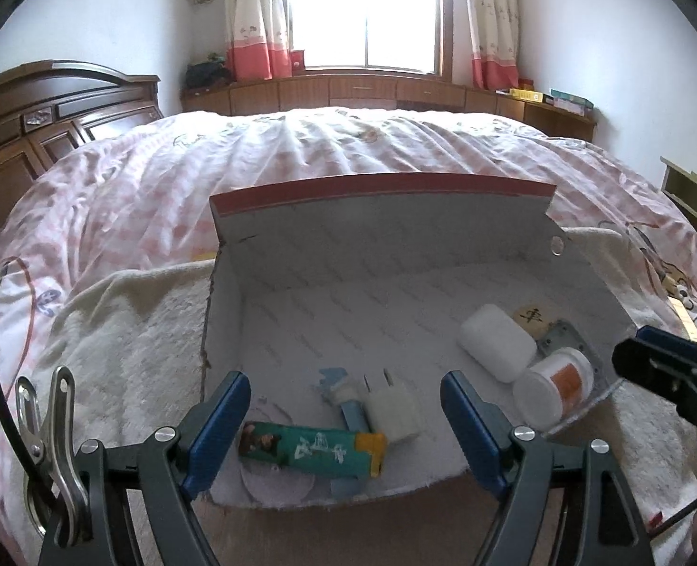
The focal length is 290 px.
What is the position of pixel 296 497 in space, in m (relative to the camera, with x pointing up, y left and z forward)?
(-0.112, 0.027, 0.121)

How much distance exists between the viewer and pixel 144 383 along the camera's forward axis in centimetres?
16.4

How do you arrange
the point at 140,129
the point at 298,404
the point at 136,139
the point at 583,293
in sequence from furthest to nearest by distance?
the point at 140,129 → the point at 136,139 → the point at 583,293 → the point at 298,404

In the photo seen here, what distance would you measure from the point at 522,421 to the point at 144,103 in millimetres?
1963

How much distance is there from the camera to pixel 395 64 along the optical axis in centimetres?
218.2

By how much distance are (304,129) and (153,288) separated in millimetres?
378

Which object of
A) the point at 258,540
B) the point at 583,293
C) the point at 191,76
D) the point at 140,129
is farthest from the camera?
the point at 191,76

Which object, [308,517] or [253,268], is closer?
[308,517]

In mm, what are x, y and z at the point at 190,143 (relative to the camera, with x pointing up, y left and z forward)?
(352, 391, 591)

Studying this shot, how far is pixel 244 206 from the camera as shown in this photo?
172 millimetres

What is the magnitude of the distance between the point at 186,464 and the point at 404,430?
0.10m

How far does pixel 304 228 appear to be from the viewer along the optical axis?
19.5 cm

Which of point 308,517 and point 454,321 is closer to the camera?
point 308,517

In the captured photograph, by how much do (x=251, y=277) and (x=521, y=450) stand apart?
202 mm

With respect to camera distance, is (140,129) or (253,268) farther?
(140,129)

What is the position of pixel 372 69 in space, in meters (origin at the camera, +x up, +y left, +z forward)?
(1.938, -0.215, 2.119)

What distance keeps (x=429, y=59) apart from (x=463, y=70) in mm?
345

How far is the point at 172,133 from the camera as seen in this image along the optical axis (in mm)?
672

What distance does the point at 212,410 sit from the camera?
0.08 meters

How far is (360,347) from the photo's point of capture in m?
0.19

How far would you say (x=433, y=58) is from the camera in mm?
2149

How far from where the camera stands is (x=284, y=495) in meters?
0.12

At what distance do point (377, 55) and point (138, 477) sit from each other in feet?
9.97
